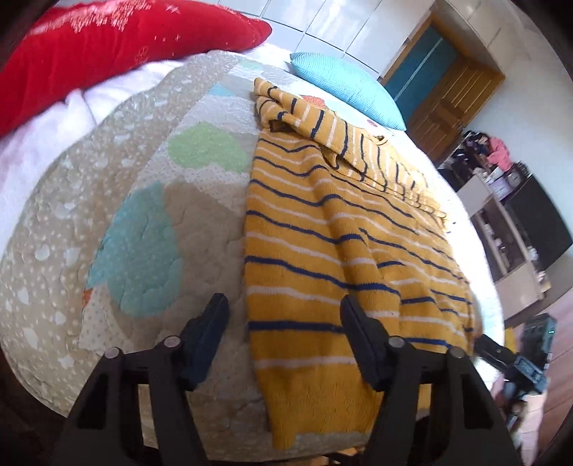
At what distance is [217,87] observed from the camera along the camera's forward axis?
29.2 cm

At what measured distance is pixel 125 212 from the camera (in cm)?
12.0

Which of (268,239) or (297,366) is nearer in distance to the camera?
(297,366)

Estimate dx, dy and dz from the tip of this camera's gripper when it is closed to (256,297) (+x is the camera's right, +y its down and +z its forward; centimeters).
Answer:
(-1.5, -0.3, -1.1)

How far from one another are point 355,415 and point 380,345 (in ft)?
0.241

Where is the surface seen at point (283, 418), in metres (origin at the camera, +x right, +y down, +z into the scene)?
(0.000, 0.098, 0.092)

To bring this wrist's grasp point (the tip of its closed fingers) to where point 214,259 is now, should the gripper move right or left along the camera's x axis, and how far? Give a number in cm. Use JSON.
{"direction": "left", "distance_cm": 4.3}

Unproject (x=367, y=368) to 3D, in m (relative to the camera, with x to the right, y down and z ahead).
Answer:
(0.032, 0.050, 0.071)

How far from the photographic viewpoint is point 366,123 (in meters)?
0.523

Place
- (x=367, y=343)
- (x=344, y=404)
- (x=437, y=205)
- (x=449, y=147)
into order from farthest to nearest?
(x=449, y=147) → (x=437, y=205) → (x=344, y=404) → (x=367, y=343)

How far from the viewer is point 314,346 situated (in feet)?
0.375

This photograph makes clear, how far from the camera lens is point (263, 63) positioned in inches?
19.05

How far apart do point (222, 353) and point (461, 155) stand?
105.30 inches

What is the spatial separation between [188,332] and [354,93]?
0.719 metres

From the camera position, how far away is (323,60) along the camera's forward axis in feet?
1.616

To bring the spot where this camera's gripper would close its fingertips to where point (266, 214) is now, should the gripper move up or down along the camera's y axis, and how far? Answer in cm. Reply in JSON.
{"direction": "up", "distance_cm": 5.4}

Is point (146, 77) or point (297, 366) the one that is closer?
point (297, 366)

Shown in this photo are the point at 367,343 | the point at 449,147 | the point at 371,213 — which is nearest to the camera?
the point at 367,343

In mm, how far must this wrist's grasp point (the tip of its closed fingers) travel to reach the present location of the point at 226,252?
46

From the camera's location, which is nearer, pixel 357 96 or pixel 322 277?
pixel 322 277

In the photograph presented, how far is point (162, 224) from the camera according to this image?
12.9 centimetres

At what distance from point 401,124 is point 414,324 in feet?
2.322

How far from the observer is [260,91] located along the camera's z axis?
287 millimetres

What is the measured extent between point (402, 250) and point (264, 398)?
0.677 ft

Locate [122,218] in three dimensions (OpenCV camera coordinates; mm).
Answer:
(-107, -14, 116)

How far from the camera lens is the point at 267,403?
0.096m

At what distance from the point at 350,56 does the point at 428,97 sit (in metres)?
1.762
